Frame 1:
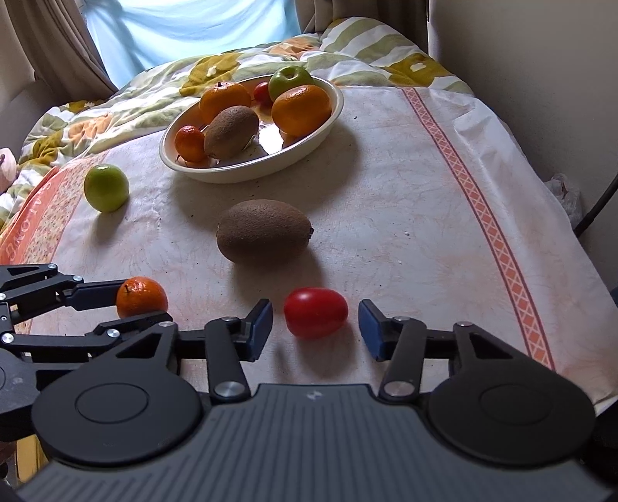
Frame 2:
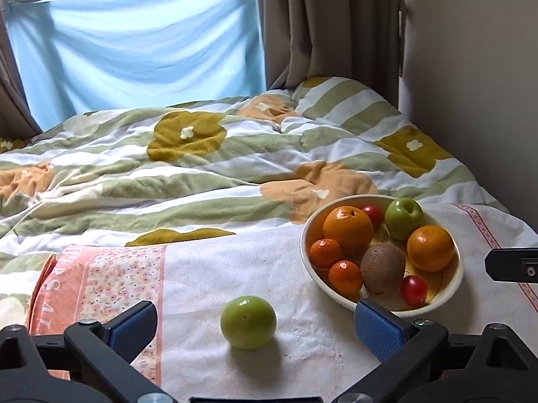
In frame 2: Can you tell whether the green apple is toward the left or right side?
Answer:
right
